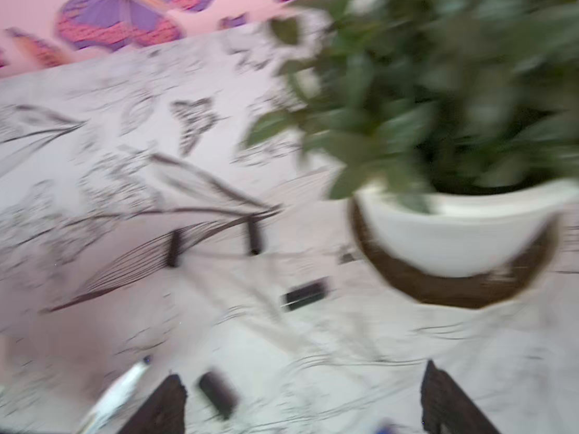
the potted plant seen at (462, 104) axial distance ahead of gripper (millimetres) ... 68
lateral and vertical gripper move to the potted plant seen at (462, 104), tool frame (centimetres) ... right 6, up 6
